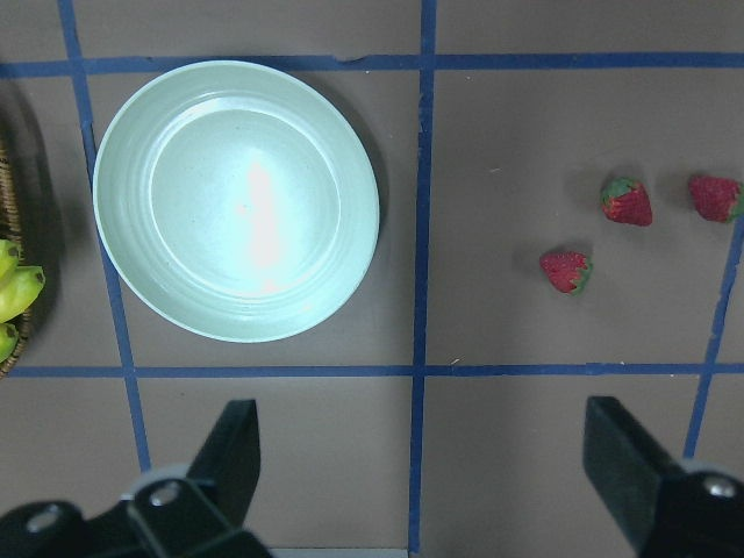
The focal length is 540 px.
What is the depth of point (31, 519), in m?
0.090
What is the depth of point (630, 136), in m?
0.385
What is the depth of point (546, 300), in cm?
42.8
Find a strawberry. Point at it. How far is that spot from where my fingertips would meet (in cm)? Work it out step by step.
Where the fingertips would meet: at (420, 409), depth ≈ 15.9 cm
Strawberry: at (566, 270), depth ≈ 39.2 cm
Forward = object depth − fingertip depth = 39.2 − 15.9 = 23.3 cm
Right of the fingertips ≈ 12.2 cm
Down from the fingertips ≈ -4.4 cm
Straight-line distance = √(forward² + right² + down²) = √(23.3² + 12.2² + (-4.4)²) = 26.7 cm
